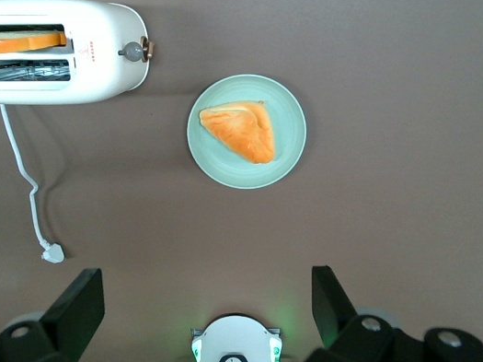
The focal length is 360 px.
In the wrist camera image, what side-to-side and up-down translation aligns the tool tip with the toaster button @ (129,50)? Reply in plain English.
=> 0.122 m left and 0.130 m up, then it's aligned.
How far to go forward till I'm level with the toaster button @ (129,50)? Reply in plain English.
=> I'd say 0.307 m.
